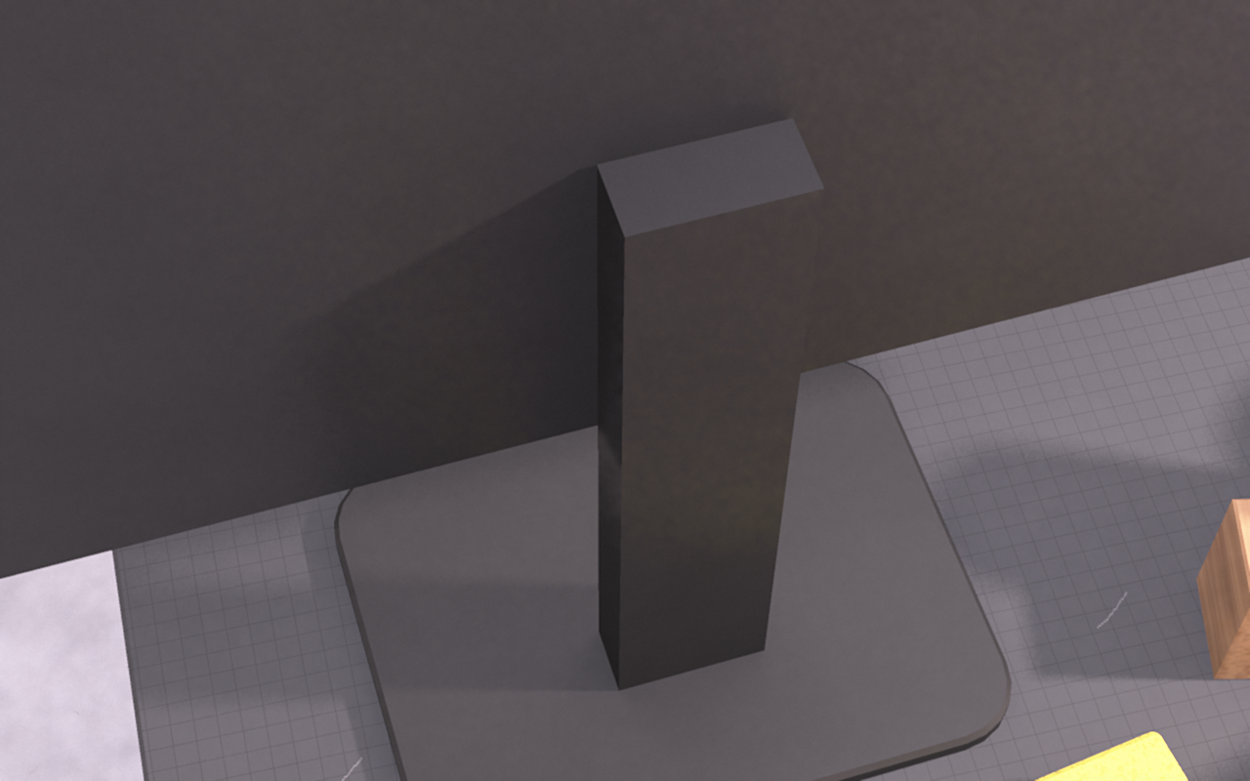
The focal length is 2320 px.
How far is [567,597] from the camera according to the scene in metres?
0.849

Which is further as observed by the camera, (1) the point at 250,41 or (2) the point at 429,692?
(2) the point at 429,692

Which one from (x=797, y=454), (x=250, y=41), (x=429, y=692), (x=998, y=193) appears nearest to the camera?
(x=250, y=41)

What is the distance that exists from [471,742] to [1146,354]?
31.3 cm

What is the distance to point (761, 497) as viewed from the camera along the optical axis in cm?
74.1

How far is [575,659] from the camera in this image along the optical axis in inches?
32.88

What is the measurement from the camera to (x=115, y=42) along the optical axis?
52.7 centimetres

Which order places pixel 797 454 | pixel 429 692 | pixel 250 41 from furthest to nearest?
pixel 797 454
pixel 429 692
pixel 250 41

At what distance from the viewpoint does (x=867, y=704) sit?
0.826 m

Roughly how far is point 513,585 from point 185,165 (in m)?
0.317

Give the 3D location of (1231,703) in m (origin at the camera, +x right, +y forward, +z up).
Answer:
(0.219, 0.839, -0.113)

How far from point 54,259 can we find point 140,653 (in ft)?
0.970

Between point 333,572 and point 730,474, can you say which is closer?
point 730,474

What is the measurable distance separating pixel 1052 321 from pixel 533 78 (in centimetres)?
40.2

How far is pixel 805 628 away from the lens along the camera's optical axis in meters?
0.843

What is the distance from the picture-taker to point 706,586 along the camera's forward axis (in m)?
0.781

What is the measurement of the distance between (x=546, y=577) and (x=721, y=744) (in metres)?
0.091

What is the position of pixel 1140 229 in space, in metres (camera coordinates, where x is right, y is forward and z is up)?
(0.162, 0.729, 0.050)

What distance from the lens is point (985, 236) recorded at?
70.5cm

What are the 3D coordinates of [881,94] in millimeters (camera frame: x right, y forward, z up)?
(70, 630, 80)

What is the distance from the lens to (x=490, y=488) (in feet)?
2.866

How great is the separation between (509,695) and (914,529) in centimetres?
16.4
